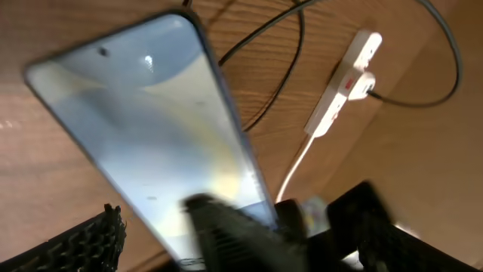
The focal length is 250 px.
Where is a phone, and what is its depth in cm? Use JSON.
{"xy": [131, 90], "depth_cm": 9.5}
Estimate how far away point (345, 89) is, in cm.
41.1
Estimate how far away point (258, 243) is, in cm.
13.6
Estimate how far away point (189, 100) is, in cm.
9.8
